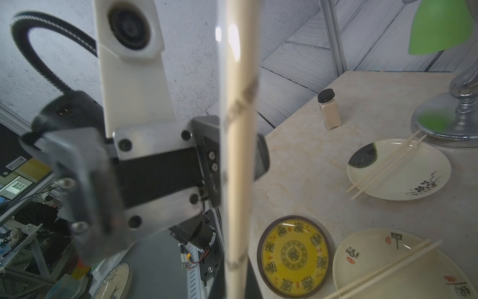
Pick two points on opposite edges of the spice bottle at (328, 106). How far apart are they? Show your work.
True size ≈ 11.0 cm
Edges: (324, 89), (335, 127)
Size in the image = √((335 - 324)² + (127 - 89)²) = 40 px
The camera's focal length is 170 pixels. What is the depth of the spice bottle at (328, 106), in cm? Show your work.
Depth = focal length · true size / size in the image = 170 · 11.0 / 40 = 46.8 cm
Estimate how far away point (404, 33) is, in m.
0.480
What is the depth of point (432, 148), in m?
0.318
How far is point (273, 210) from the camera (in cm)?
43.9
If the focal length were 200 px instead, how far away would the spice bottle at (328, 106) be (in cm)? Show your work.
Depth = focal length · true size / size in the image = 200 · 11.0 / 40 = 55.0 cm
